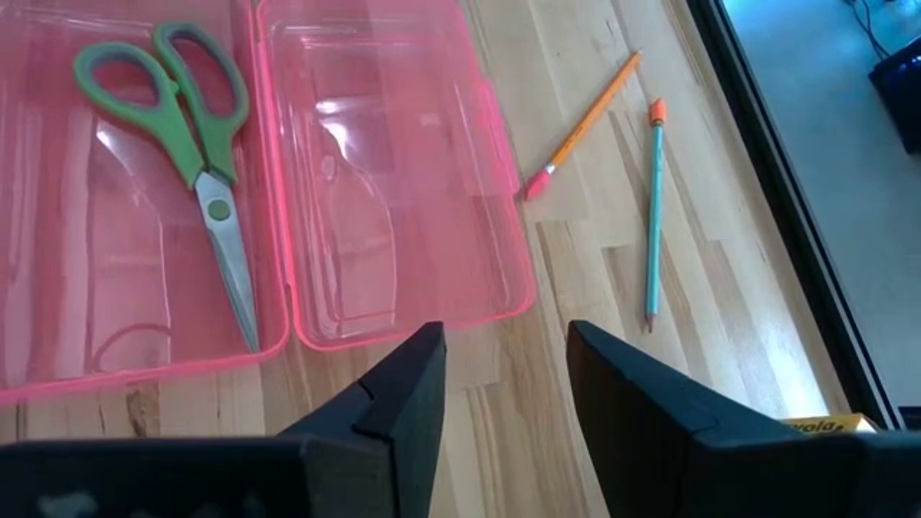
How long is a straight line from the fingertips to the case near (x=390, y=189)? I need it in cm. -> About 20.0 centimetres
